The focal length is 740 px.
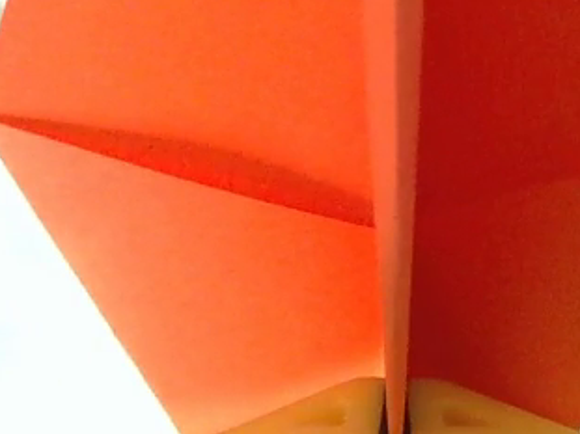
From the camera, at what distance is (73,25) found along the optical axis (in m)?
0.08

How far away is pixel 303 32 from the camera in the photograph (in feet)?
0.24

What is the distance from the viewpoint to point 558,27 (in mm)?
68

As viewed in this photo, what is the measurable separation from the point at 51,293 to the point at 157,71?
0.08 metres

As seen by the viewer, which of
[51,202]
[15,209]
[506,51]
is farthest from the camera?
[15,209]

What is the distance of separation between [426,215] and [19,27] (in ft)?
0.16

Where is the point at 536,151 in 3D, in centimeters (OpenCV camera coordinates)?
(2.5, -0.6, 7.1)

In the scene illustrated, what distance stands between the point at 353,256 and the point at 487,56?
1.04 inches

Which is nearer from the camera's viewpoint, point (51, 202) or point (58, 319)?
point (51, 202)

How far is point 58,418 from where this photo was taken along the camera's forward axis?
0.16 m

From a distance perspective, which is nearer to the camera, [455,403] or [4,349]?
[455,403]

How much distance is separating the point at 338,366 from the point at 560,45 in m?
0.05

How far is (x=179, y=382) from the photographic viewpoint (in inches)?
4.02

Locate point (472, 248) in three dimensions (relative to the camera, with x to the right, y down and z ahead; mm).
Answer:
(19, 3, 76)

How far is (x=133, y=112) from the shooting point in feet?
0.27

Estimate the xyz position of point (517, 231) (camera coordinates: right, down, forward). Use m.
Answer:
(0.024, 0.002, 0.075)

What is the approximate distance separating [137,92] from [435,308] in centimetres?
4.0

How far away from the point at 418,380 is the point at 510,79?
0.04m

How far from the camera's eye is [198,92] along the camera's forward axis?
0.260ft

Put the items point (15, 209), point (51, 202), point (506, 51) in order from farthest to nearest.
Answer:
point (15, 209) > point (51, 202) > point (506, 51)

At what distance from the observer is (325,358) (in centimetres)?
9.2

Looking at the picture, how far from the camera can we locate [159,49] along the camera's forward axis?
79 millimetres

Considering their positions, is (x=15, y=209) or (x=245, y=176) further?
(x=15, y=209)
